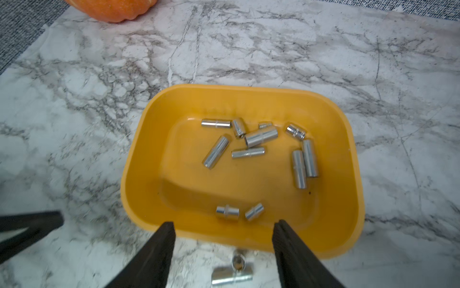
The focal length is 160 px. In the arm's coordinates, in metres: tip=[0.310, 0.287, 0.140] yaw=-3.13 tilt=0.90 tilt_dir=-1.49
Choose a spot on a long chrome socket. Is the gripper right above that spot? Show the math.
Long chrome socket: at (219, 147)
Spot straight below the gripper: (232, 226)
Offset right in the image ~ -0.019 m
Offset up in the image ~ 0.096 m
Image right, in the arm's axes = (cos(yaw), sin(yaw)) = (cos(-3.13), sin(-3.13)) = (-1.000, -0.012)
Image up, in the arm's axes = (-sin(yaw), cos(yaw)) = (0.012, -1.000)
Move = offset right * image right + offset up * image up = -0.019 * (-1.000, -0.012) + 0.096 * (0.012, -1.000) = (0.020, -0.096) m
Target = tip + move = (0.310, 0.287) + (0.020, -0.096) = (0.330, 0.191) m
Distance to move = sqrt(0.020**2 + (-0.096)**2) = 0.098 m
Lined up (within 0.02 m)? 0.098 >= 0.02, so no
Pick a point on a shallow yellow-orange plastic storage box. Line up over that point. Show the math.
Shallow yellow-orange plastic storage box: at (171, 189)
Spot straight below the gripper: (232, 226)
Offset right in the image ~ -0.089 m
Offset up in the image ~ 0.043 m
Image right, in the arm's axes = (cos(yaw), sin(yaw)) = (cos(-3.13), sin(-3.13)) = (-1.000, -0.012)
Image up, in the arm's axes = (-sin(yaw), cos(yaw)) = (0.012, -1.000)
Move = offset right * image right + offset up * image up = -0.089 * (-1.000, -0.012) + 0.043 * (0.012, -1.000) = (0.090, -0.042) m
Target = tip + move = (0.310, 0.287) + (0.090, -0.042) = (0.400, 0.245) m
Distance to move = sqrt(0.090**2 + (-0.042)**2) = 0.099 m
Already lined up (within 0.02 m)? 0.099 >= 0.02, so no
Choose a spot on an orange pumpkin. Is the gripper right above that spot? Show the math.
Orange pumpkin: at (104, 10)
Spot straight below the gripper: (232, 226)
Offset right in the image ~ -0.250 m
Offset up in the image ~ 0.357 m
Image right, in the arm's axes = (cos(yaw), sin(yaw)) = (cos(-3.13), sin(-3.13)) = (-1.000, -0.012)
Image up, in the arm's axes = (-sin(yaw), cos(yaw)) = (0.012, -1.000)
Move = offset right * image right + offset up * image up = -0.250 * (-1.000, -0.012) + 0.357 * (0.012, -1.000) = (0.254, -0.354) m
Target = tip + move = (0.310, 0.287) + (0.254, -0.354) = (0.564, -0.067) m
Distance to move = sqrt(0.254**2 + (-0.354)**2) = 0.436 m
Lined up (within 0.02 m)? 0.436 >= 0.02, so no
